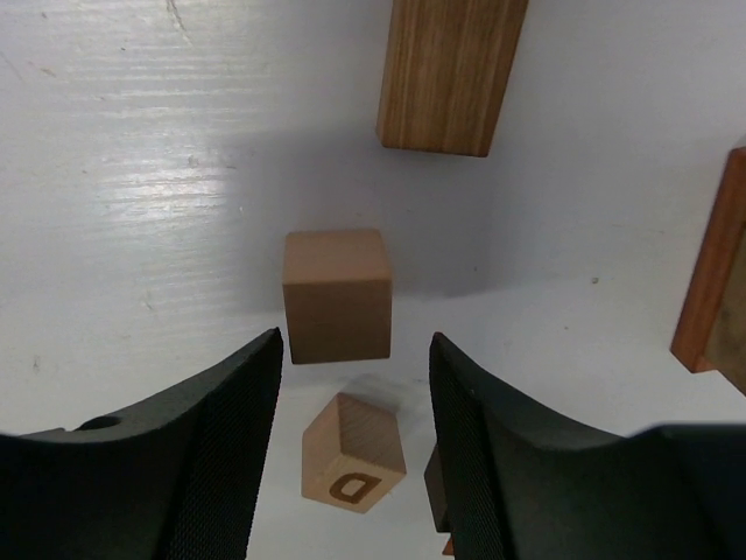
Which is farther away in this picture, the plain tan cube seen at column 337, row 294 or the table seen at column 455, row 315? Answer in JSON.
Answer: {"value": "table"}
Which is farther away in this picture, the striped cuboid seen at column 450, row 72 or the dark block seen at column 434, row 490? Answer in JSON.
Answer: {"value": "dark block"}
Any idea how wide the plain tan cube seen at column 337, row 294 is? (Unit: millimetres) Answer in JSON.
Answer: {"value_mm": 30}
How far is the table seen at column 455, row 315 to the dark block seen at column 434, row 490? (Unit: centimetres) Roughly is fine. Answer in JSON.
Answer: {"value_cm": 9}
